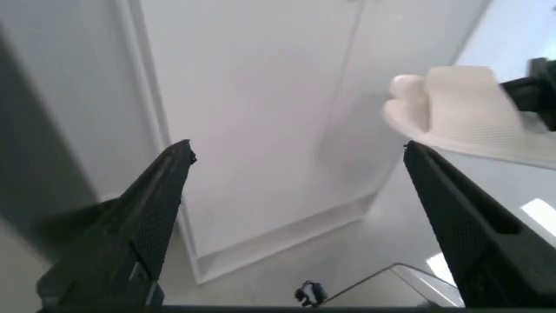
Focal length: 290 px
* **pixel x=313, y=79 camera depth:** 0.394 metres
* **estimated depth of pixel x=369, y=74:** 0.444 metres
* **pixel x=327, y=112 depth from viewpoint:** 0.460 metres
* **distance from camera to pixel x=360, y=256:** 0.733 metres
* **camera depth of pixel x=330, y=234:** 0.763 metres
